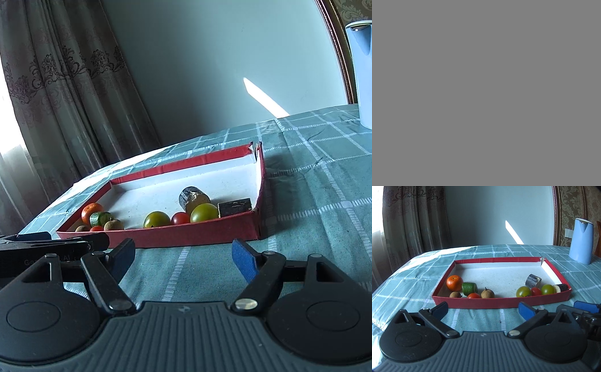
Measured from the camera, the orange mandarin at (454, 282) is 24.8cm away.
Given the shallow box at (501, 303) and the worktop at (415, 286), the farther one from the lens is the worktop.
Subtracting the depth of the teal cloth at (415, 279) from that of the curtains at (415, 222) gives 36.4cm.
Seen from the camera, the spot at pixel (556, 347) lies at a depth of 3.9cm.
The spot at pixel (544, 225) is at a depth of 89.0cm.
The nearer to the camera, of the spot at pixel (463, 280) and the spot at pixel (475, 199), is the spot at pixel (463, 280).
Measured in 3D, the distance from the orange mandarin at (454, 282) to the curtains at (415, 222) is 85.9cm.
